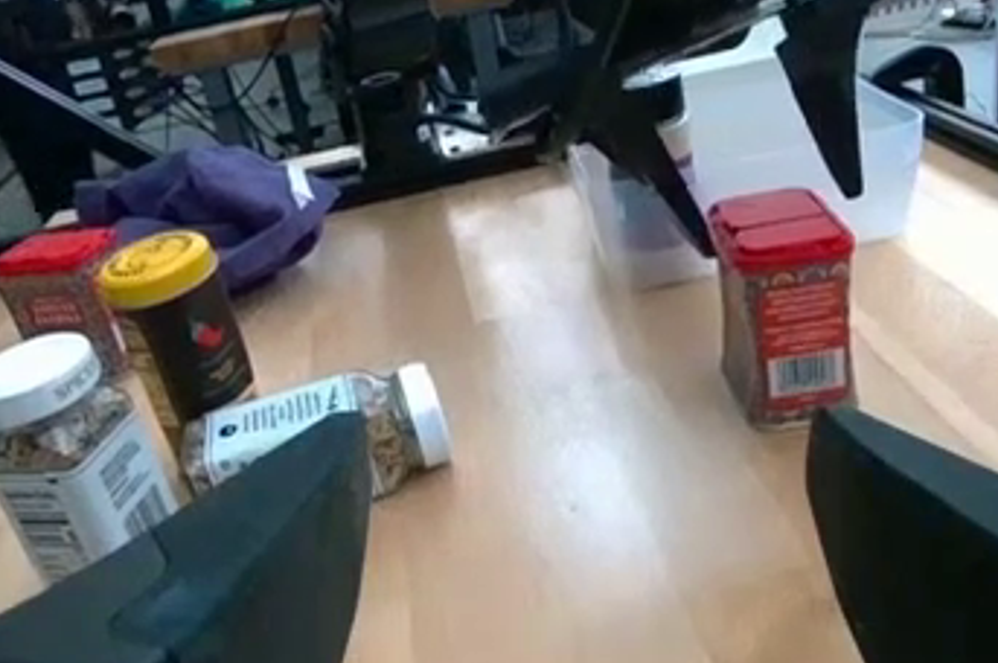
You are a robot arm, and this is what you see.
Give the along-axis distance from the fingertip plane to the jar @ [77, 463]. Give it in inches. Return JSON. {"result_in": 7.7}
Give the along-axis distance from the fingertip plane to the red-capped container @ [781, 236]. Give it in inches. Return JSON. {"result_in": 10.4}
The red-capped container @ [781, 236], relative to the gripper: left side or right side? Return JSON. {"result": "right"}
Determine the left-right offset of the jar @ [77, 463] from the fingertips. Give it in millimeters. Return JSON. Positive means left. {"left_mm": 164}
